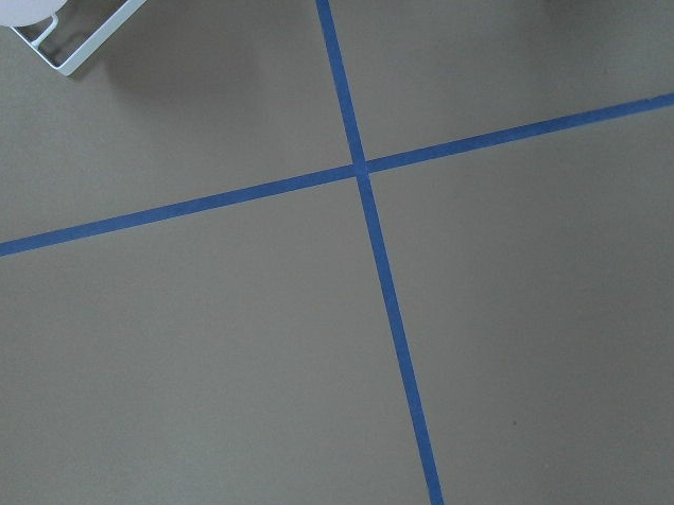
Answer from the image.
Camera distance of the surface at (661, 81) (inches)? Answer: 15.1
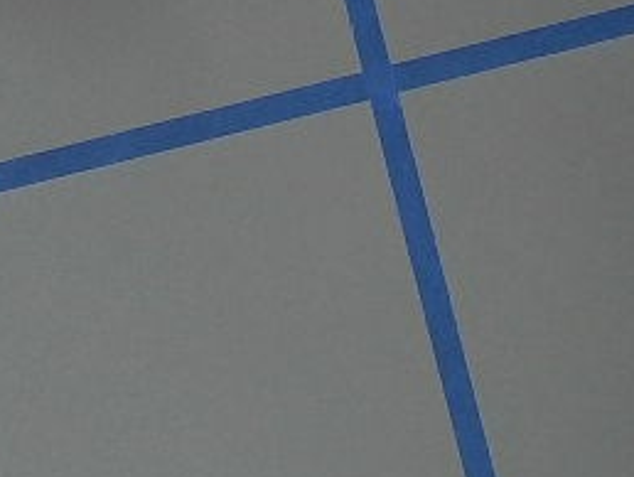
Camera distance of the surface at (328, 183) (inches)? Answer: 15.3
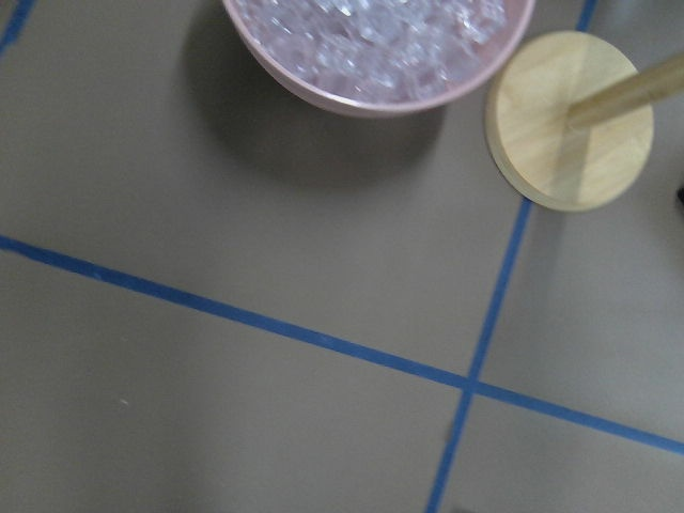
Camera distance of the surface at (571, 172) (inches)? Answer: 15.7
